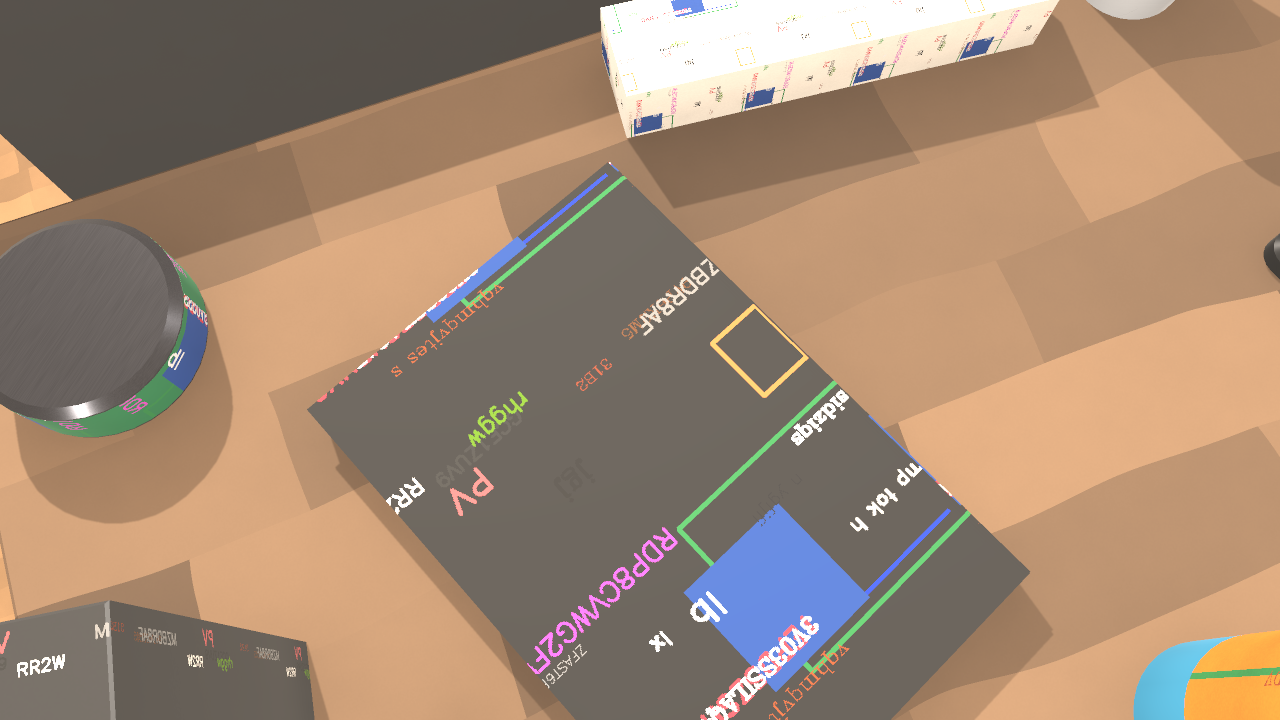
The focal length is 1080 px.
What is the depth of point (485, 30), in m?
0.687
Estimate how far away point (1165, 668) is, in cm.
40.3
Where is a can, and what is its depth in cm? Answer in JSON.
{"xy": [96, 328], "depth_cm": 42.1}
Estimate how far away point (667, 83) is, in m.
0.456
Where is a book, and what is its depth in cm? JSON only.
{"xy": [663, 484], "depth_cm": 42.1}
